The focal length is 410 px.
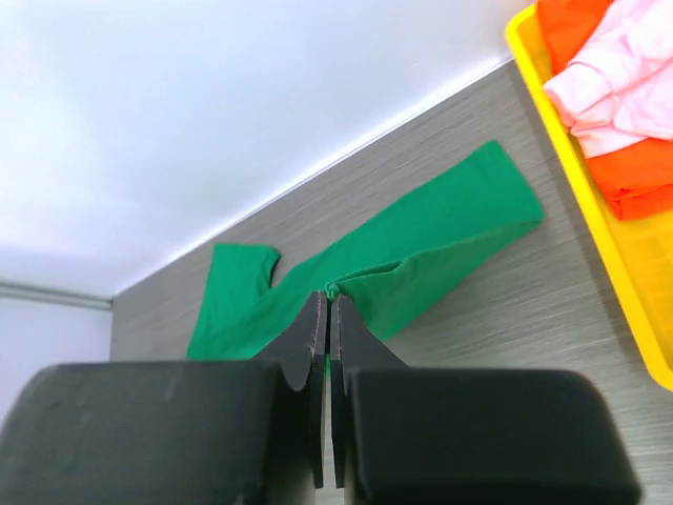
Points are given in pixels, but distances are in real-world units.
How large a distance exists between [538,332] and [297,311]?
31.4 cm

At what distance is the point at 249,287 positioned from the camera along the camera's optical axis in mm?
651

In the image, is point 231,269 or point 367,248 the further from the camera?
point 231,269

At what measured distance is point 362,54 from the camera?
0.454 m

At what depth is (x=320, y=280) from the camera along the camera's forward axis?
1.867ft

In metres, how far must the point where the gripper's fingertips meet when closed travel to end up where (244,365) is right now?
0.115

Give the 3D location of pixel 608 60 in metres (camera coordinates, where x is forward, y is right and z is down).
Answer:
(0.343, 0.227, -0.161)

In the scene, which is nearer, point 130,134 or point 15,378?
point 130,134

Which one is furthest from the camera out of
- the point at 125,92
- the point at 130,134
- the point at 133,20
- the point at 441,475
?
the point at 130,134

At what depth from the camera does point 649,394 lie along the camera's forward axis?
330 mm

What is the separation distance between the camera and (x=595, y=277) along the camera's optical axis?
1.222ft

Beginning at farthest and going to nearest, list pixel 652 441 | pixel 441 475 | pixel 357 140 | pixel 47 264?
1. pixel 47 264
2. pixel 357 140
3. pixel 652 441
4. pixel 441 475

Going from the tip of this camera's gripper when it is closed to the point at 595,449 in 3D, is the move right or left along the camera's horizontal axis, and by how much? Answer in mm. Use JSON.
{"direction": "right", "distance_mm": 22}

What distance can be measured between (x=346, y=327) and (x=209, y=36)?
406 millimetres

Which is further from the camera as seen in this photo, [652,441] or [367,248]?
[367,248]

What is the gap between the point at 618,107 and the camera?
1.145ft

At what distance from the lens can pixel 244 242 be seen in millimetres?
693

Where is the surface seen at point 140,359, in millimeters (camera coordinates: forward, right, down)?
(805, -389, 211)

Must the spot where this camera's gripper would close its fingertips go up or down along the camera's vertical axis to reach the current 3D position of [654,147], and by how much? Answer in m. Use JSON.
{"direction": "up", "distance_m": 0.106}

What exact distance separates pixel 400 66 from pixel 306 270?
29.1 cm

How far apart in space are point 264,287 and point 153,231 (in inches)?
9.92

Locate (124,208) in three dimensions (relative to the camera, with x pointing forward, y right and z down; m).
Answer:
(0.650, -0.339, -0.069)

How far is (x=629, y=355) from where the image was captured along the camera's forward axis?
0.344 meters

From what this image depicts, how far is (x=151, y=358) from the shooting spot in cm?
78.0

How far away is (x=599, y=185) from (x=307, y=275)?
36.6cm

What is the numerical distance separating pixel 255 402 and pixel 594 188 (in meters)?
0.424

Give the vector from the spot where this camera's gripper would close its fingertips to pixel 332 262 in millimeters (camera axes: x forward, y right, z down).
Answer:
(414, -4, -4)
